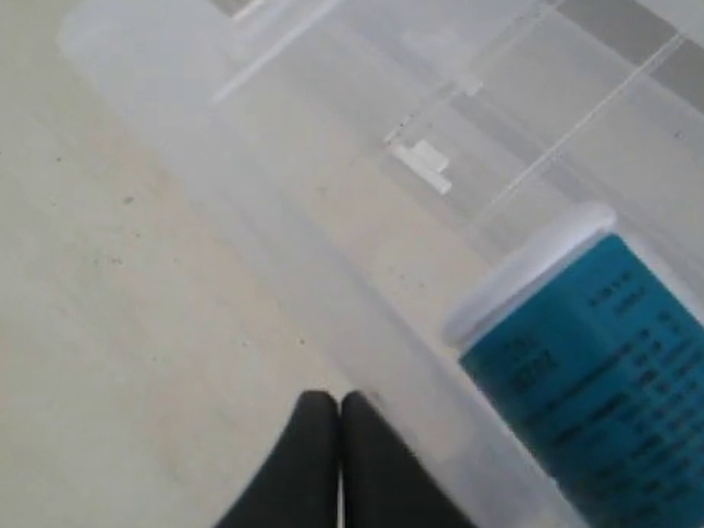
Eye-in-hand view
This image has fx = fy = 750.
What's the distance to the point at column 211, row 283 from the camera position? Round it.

31 cm

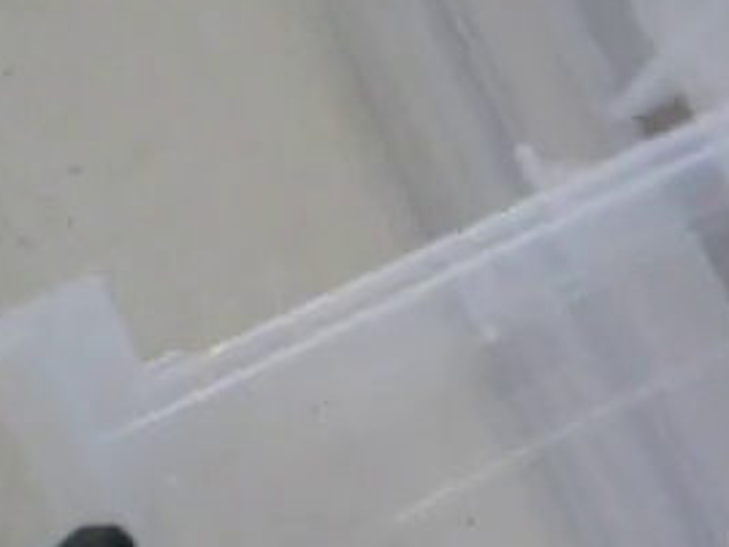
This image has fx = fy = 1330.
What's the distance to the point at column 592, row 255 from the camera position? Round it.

33 cm

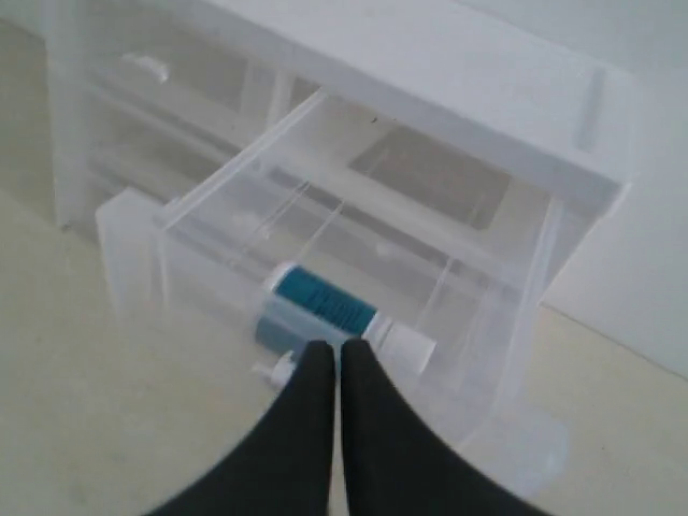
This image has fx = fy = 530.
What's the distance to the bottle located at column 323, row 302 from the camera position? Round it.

22 cm

